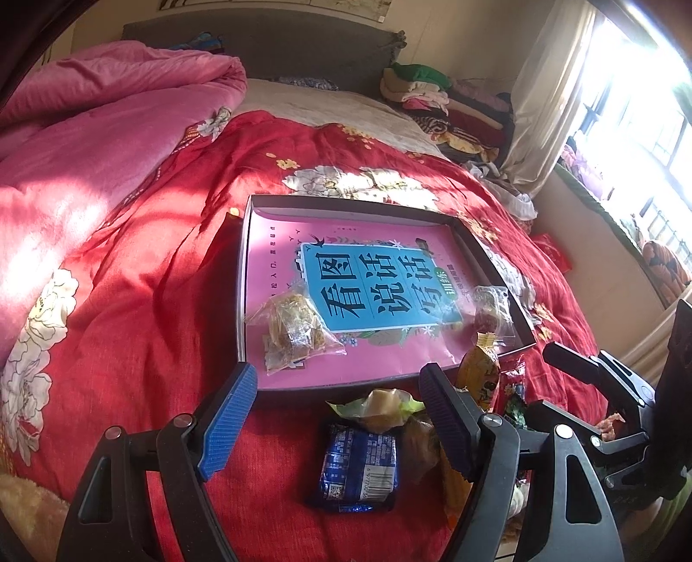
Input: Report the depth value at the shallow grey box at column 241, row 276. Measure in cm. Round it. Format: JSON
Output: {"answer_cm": 22}
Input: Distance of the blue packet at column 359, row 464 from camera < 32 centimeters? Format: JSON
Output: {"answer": true}
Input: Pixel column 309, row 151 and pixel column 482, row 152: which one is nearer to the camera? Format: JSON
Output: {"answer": "pixel column 309, row 151"}
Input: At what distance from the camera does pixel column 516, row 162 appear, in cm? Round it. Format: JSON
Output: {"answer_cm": 139}
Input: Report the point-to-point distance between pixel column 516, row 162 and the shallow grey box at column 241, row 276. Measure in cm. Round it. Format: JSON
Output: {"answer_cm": 197}
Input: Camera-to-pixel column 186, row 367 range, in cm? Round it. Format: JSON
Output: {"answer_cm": 17}
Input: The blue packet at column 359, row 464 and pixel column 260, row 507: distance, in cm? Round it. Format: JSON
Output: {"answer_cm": 7}
